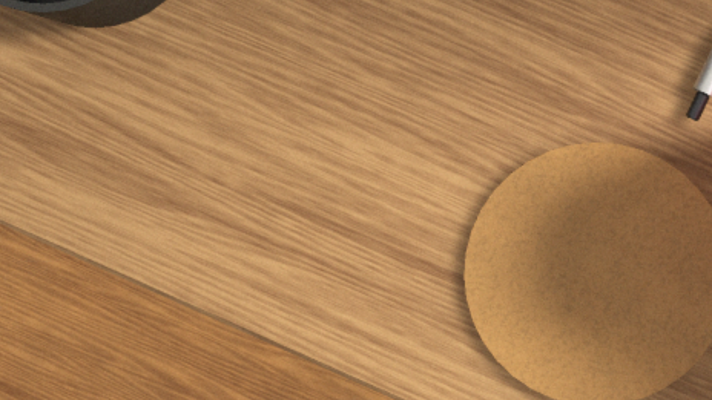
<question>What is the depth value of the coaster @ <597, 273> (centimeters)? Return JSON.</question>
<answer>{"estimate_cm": 68.7}</answer>
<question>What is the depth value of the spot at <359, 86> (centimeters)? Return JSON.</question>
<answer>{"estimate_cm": 69.6}</answer>
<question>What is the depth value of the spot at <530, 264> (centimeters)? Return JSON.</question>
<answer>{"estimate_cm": 68.9}</answer>
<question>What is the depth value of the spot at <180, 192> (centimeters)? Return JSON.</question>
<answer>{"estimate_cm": 70.3}</answer>
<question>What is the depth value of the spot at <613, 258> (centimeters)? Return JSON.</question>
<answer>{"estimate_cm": 68.7}</answer>
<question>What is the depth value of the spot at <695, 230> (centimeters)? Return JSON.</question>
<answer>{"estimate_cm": 68.4}</answer>
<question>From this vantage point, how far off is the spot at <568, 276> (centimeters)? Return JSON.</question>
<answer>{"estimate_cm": 68.8}</answer>
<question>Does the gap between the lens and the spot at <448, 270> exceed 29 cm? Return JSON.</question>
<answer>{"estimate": true}</answer>
